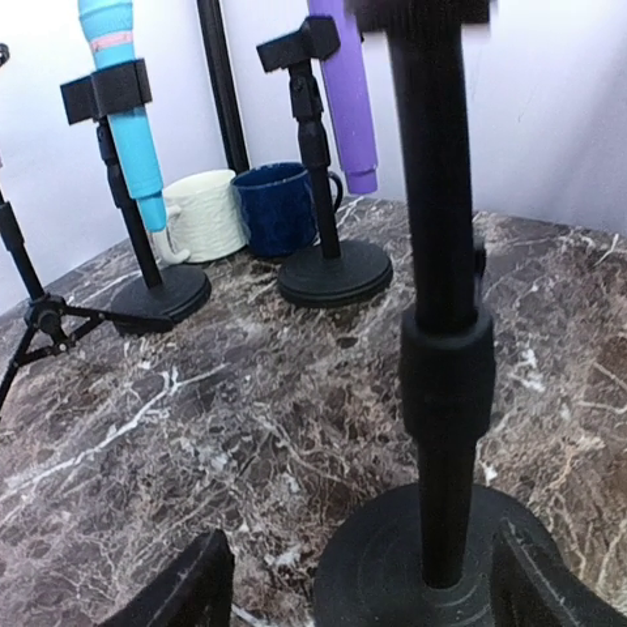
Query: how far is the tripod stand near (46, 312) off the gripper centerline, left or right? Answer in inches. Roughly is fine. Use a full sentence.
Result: Seen from the wrist camera, the tripod stand near (46, 312) is offset from the fingertips by 10 inches to the left.
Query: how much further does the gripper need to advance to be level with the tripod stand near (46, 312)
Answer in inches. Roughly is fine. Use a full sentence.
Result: Depth-wise, along the approach, the tripod stand near (46, 312) lies in front of the fingers by 9 inches.
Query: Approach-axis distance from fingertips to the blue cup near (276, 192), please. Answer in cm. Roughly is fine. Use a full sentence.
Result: Moving straight along its axis, the tool tip reaches the level of the blue cup near (276, 192) after 39 centimeters.
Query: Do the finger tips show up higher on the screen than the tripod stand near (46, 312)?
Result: No.
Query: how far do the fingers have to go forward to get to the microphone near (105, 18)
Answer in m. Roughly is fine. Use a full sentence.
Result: Looking down the gripper's axis, the fingertips are behind the microphone near (105, 18) by 0.26 meters.
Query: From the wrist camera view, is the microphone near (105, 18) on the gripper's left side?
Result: Yes.
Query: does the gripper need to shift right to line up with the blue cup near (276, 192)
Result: No.
